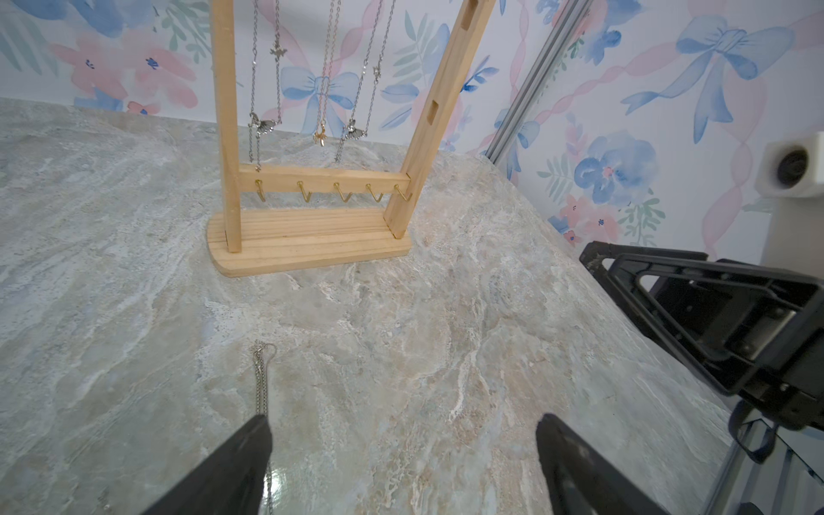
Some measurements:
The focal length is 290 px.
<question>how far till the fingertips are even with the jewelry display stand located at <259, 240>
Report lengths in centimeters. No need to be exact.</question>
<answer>24 cm.</answer>
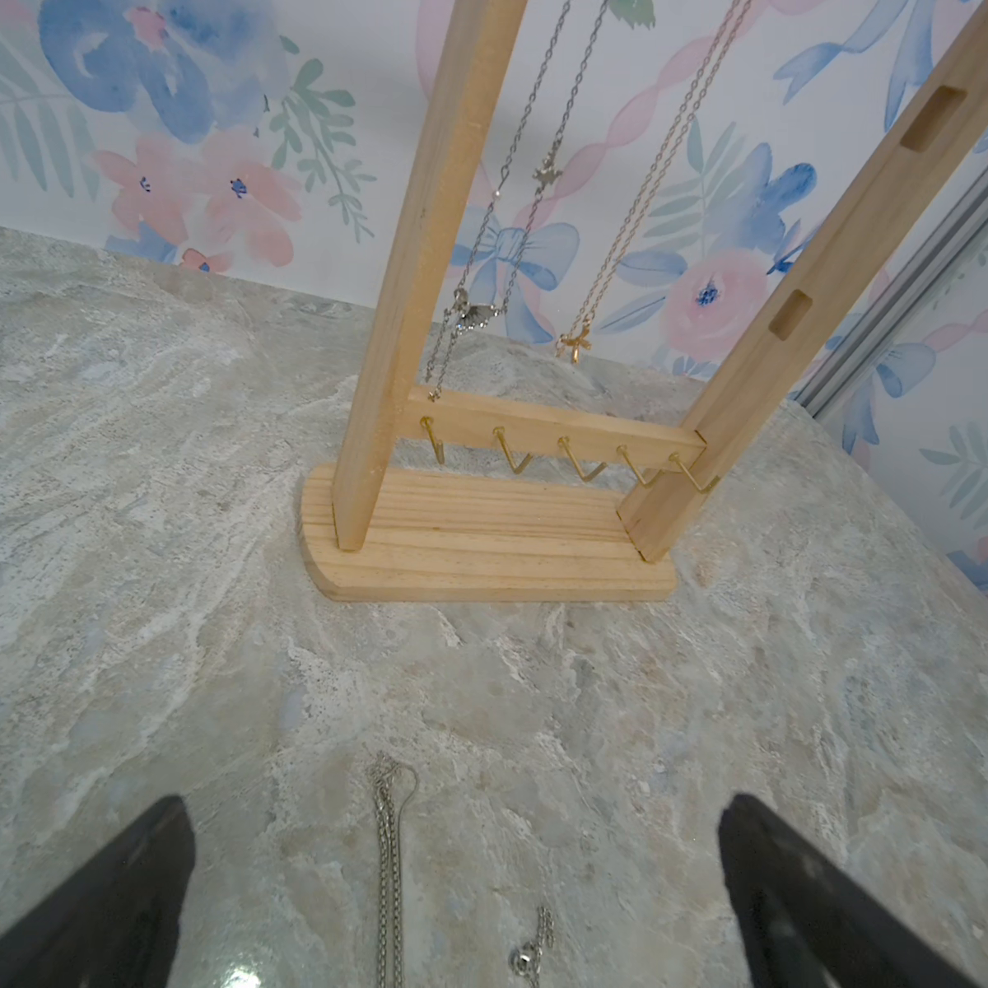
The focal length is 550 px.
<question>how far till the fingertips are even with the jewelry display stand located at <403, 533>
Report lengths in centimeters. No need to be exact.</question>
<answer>21 cm.</answer>
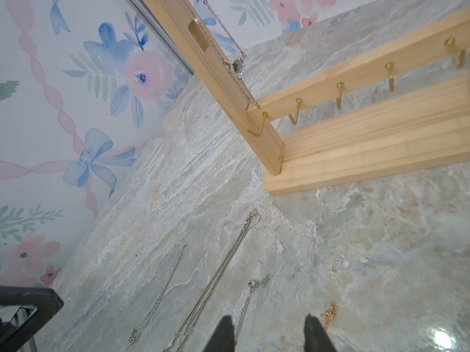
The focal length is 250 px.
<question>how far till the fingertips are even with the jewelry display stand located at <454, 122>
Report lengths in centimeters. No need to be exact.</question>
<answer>17 cm.</answer>
